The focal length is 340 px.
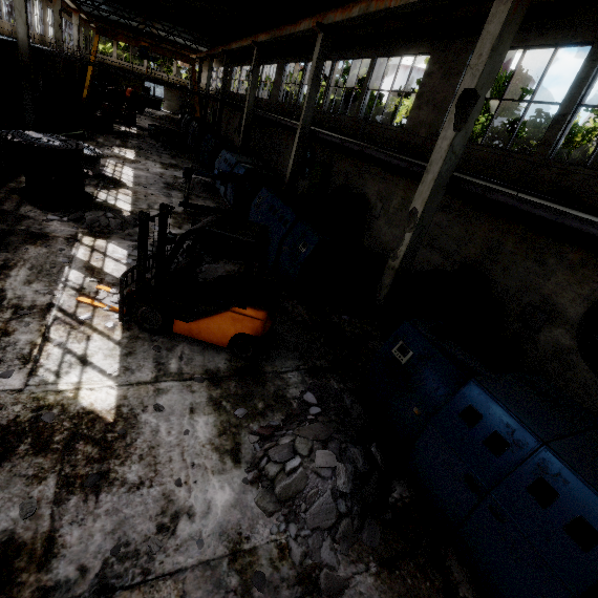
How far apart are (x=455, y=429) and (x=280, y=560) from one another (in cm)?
268

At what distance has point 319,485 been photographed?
14.5 ft

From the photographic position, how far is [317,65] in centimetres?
1390

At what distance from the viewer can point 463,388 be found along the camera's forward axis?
467cm

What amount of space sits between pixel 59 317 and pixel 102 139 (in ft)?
65.8

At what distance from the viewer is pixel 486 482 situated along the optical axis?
4.09 m

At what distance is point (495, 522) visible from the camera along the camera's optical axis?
3.95 metres

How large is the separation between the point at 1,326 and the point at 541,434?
811cm

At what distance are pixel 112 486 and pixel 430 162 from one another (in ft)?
29.4

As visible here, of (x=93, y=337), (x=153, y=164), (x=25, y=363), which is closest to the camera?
(x=25, y=363)

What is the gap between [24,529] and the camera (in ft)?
11.4

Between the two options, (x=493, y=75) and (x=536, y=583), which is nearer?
(x=536, y=583)

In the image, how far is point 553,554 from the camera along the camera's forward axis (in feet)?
11.4

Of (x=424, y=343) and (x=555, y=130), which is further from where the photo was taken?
(x=555, y=130)

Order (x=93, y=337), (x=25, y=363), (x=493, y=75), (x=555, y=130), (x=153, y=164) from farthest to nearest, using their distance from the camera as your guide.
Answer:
(x=153, y=164), (x=555, y=130), (x=493, y=75), (x=93, y=337), (x=25, y=363)

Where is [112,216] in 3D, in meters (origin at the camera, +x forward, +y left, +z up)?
(10.20, 5.70, 2.54)

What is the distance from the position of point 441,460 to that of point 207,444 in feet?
10.6

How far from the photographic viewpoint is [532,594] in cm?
359

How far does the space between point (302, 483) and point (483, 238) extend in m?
9.11

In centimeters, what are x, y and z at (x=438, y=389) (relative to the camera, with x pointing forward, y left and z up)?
(500, -205, -133)

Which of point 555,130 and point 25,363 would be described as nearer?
point 25,363

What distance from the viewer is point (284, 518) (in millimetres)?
4214

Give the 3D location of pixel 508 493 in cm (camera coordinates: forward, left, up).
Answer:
(390, -239, -221)
